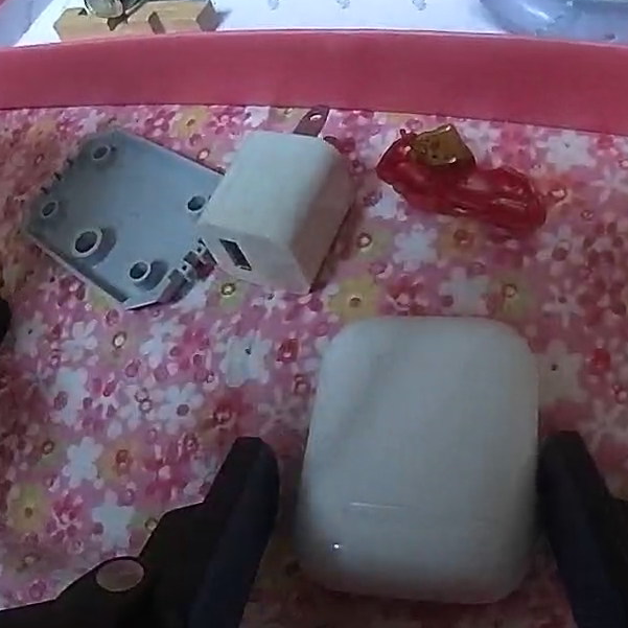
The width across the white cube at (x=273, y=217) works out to 2.9 centimetres.
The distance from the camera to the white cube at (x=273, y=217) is 13.4 centimetres.
